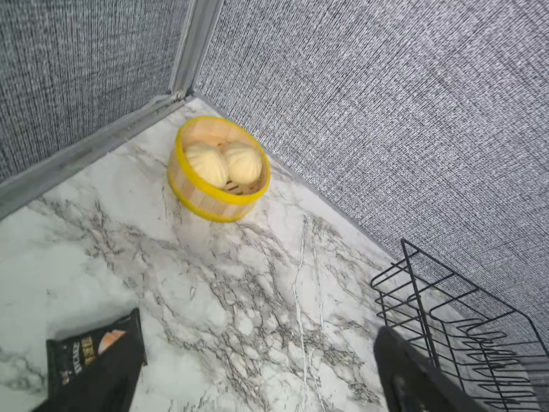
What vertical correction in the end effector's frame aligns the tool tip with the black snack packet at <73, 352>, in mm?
down 110
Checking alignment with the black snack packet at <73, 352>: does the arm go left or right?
left
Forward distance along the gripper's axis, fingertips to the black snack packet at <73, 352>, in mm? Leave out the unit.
65
